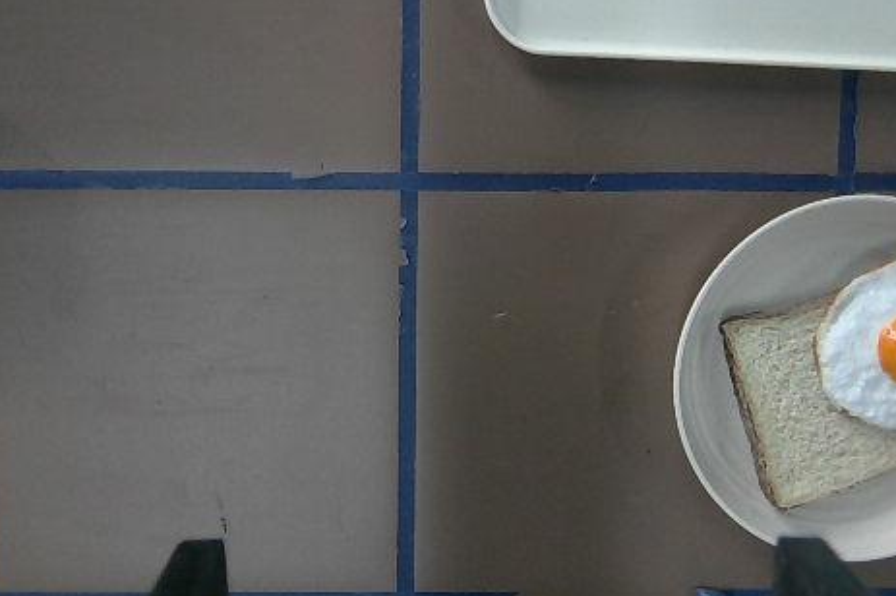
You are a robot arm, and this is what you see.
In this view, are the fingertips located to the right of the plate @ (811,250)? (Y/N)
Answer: N
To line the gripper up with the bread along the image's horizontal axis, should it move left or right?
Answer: right
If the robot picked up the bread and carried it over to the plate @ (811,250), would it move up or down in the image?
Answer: up
